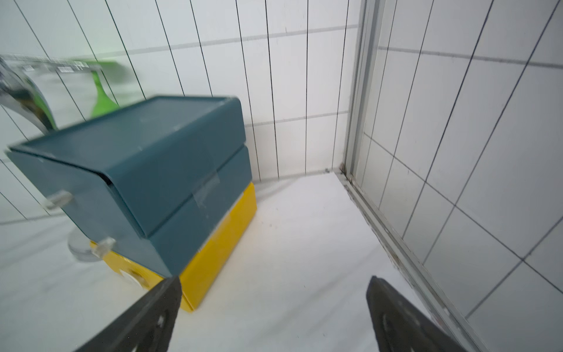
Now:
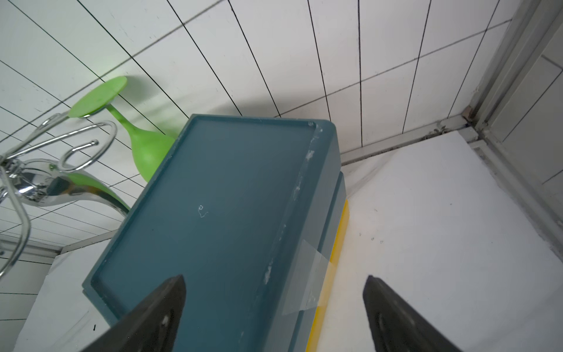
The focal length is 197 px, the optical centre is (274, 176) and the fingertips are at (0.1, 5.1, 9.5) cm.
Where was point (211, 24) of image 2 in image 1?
[187, 56]
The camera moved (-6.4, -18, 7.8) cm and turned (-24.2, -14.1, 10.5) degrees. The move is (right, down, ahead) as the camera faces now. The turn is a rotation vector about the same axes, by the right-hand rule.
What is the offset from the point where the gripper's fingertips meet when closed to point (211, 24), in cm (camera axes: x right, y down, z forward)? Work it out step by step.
In image 1: (187, 56)
Lens distortion: small, but non-square pixels can throw off triangulation
Depth ≈ 22.6 cm
Right of the camera ≈ -7.3 cm
Down from the camera ≈ -16.2 cm
Offset = (right, down, depth) - fingertips = (-7.3, -16.2, 22.6) - (0.1, 5.1, 9.5) = (-7.4, -21.3, 13.1) cm
Between the fingers? no
